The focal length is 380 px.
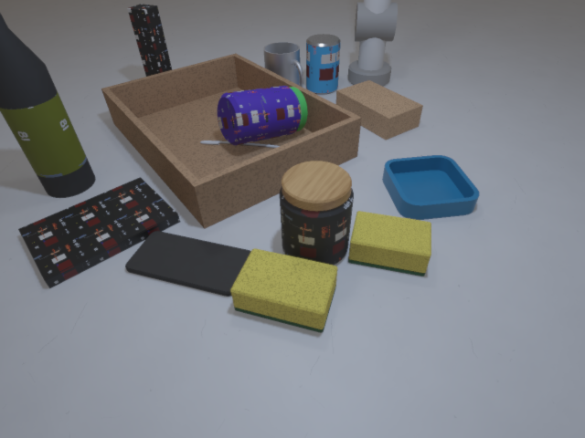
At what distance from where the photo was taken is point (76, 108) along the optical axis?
84.7 cm

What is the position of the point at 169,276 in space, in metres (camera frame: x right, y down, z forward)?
(-0.151, 0.070, 0.472)

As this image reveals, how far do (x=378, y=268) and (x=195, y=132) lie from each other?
0.459 meters

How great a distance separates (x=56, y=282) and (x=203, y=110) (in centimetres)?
47.3

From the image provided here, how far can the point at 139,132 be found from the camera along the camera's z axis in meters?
0.626

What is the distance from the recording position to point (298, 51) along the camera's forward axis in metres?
0.802

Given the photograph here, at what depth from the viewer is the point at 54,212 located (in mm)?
581

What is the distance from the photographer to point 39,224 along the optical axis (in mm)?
537

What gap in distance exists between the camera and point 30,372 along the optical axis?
0.391m

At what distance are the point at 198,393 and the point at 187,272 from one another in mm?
152

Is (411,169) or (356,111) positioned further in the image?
(356,111)

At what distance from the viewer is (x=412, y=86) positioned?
0.894 m

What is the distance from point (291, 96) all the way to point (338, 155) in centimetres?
13.7

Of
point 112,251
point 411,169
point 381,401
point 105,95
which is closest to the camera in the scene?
point 381,401

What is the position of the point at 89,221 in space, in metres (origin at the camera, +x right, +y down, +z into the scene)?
(-0.286, 0.003, 0.540)

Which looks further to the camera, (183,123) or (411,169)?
(183,123)

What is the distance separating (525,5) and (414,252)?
1445 millimetres

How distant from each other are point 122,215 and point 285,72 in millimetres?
462

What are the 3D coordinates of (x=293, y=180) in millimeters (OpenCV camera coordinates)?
(2, -45, 441)

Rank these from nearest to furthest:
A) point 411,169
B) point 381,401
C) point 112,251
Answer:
point 381,401 < point 112,251 < point 411,169

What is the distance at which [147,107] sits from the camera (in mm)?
799

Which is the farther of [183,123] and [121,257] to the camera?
[183,123]

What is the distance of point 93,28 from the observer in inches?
51.15
